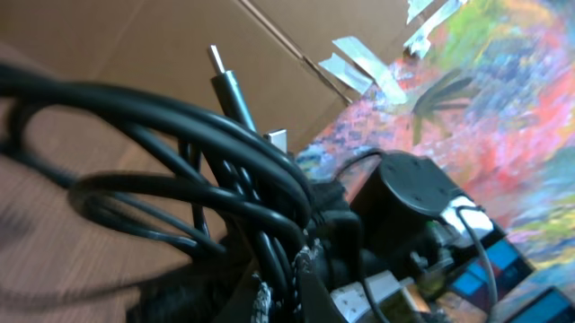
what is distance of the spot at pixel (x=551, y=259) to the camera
1886 millimetres
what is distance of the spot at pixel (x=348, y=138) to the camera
1016 millimetres
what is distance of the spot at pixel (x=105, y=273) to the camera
456 millimetres
